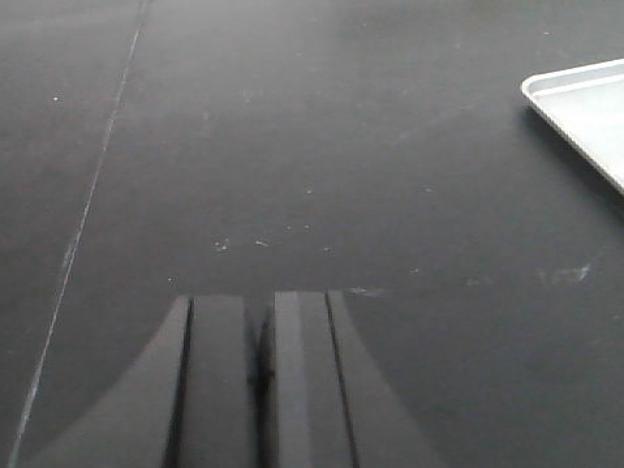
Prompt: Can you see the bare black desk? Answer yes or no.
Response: Yes.

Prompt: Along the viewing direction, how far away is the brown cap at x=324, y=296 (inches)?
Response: I can't find the brown cap in this picture.

